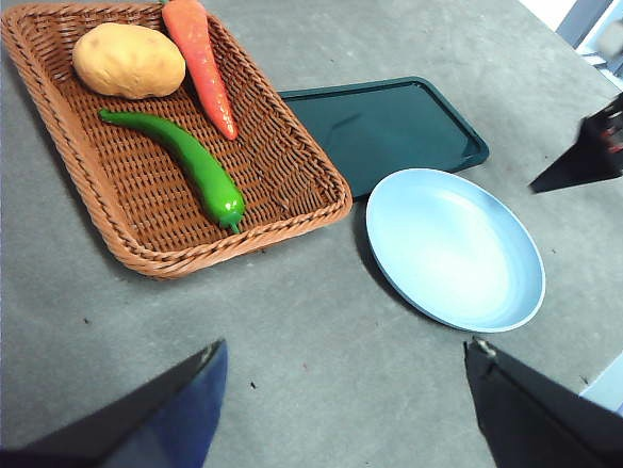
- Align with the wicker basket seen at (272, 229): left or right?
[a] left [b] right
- a
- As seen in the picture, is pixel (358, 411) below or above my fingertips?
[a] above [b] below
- b
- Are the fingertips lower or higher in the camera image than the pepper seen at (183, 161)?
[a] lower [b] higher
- a
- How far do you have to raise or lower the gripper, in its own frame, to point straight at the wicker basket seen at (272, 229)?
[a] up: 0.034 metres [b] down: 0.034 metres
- b
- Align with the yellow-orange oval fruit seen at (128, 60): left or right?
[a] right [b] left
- b
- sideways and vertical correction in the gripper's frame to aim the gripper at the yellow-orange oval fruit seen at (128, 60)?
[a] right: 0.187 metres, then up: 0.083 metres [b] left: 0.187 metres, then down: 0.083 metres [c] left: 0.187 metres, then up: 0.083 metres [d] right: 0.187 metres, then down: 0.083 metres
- c
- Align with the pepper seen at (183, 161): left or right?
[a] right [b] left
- b
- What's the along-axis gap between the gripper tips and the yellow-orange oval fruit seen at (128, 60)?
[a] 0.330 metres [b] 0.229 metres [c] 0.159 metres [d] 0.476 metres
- a
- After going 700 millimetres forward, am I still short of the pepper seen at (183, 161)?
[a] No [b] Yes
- a
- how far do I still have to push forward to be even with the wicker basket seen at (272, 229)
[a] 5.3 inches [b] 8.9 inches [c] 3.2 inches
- b
